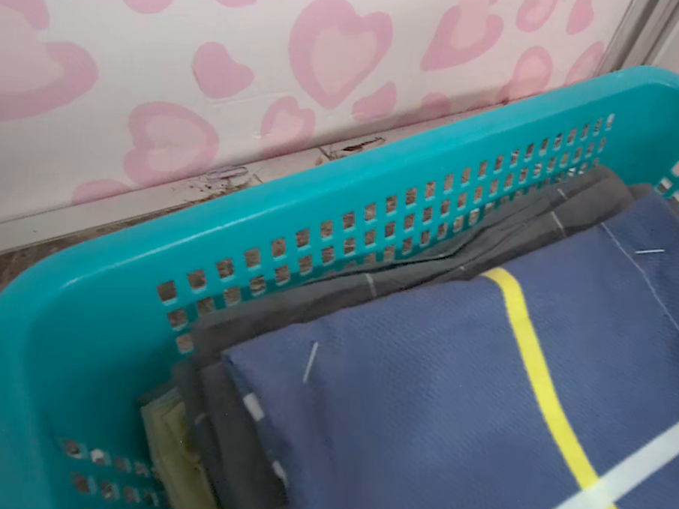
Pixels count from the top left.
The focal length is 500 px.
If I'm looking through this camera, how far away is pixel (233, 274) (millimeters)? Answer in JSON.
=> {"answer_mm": 199}
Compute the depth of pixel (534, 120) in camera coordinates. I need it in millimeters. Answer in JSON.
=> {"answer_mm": 224}
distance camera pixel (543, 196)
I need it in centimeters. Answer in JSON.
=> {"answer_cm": 24.0}
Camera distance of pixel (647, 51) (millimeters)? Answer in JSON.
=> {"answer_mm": 414}
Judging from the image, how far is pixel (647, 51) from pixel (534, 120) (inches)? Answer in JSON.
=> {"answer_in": 11.3}
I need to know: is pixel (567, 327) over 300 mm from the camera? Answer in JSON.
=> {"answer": false}
